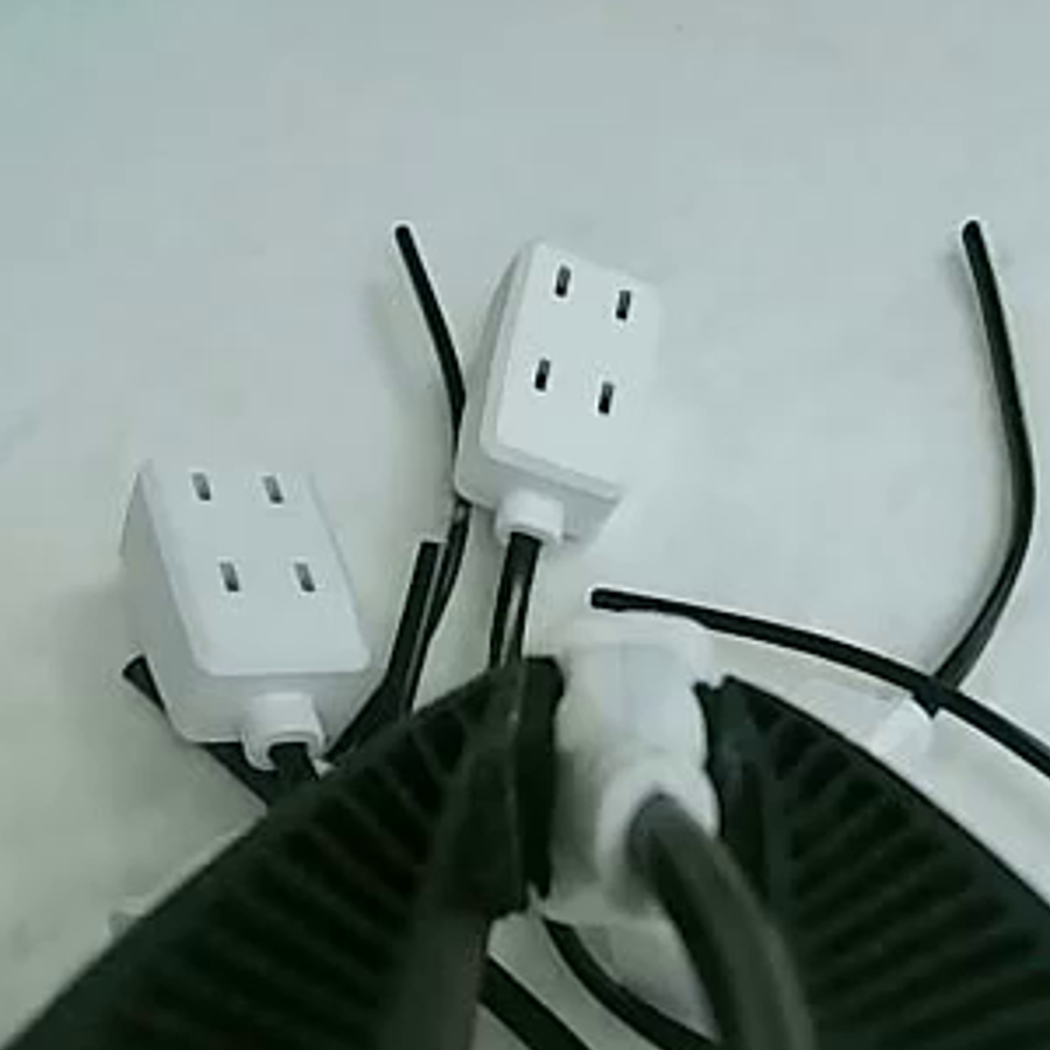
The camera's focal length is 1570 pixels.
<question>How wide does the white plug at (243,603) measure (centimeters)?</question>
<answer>approximately 3.3 centimeters</answer>
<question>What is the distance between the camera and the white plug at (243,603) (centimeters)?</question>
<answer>approximately 23.5 centimeters</answer>
